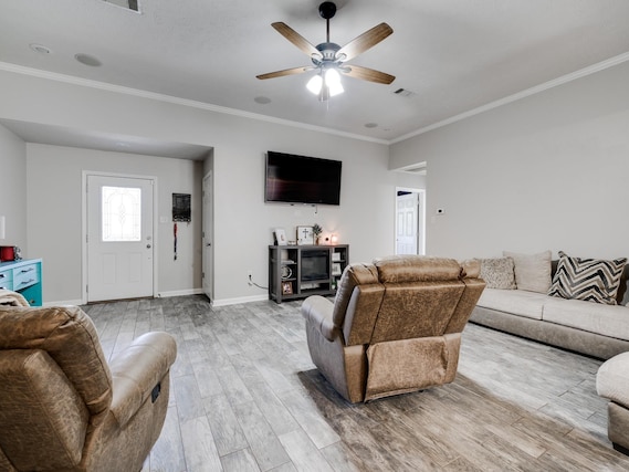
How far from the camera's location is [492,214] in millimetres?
4341

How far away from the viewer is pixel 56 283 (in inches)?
176

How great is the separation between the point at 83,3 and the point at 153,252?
135 inches

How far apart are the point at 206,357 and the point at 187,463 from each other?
129 centimetres

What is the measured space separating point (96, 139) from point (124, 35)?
1.83m

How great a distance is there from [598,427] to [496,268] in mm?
2266

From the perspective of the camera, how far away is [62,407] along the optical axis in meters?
0.82

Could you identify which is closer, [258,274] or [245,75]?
[245,75]

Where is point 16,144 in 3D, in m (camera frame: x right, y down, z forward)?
(-3.82, -1.18, 3.95)

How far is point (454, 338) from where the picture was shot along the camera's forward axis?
2.08 metres

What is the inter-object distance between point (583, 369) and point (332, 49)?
11.1ft

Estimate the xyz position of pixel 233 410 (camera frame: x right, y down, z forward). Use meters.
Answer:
(-0.52, 1.12, 1.98)

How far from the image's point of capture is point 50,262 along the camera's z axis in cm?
443

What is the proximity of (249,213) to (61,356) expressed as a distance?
410 centimetres

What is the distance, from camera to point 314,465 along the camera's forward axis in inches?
59.0

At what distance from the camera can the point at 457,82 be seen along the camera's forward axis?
12.2 ft

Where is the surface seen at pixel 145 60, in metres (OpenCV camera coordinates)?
(-1.79, -1.86, 3.25)

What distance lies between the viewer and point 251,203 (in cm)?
485

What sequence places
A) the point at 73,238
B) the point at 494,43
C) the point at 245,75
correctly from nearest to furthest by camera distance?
1. the point at 494,43
2. the point at 245,75
3. the point at 73,238

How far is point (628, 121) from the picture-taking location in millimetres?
3128

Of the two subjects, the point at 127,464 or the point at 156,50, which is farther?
the point at 156,50

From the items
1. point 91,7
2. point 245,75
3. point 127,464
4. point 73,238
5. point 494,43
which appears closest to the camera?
point 127,464
